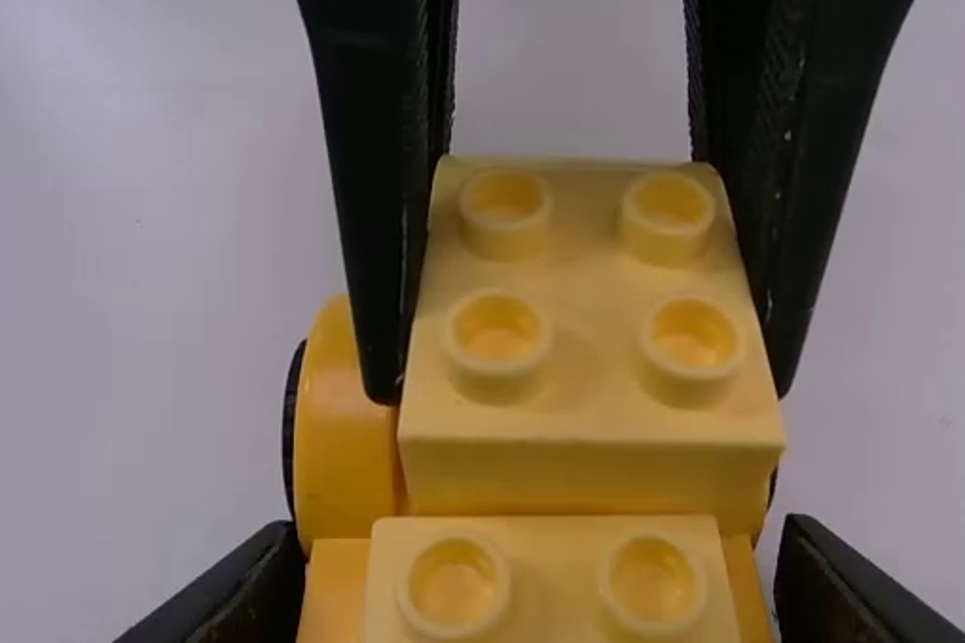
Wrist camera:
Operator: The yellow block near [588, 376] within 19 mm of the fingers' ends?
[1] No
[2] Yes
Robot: [1]
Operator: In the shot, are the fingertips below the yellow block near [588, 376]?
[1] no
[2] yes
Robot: [2]
